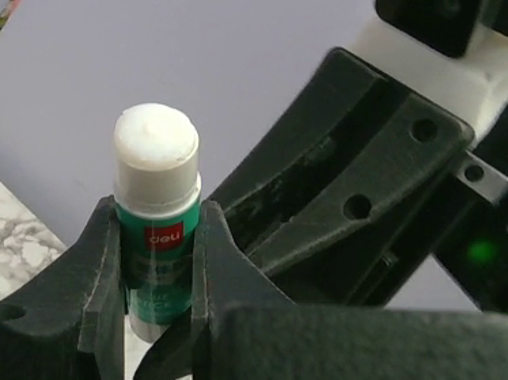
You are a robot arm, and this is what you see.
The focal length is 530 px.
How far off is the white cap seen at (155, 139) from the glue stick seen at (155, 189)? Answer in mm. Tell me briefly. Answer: 10 mm
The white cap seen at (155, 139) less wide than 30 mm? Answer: Yep.
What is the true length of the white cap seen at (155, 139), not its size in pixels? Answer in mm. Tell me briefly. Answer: About 24 mm, I think.
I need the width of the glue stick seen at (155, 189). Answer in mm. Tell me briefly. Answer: roughly 18 mm
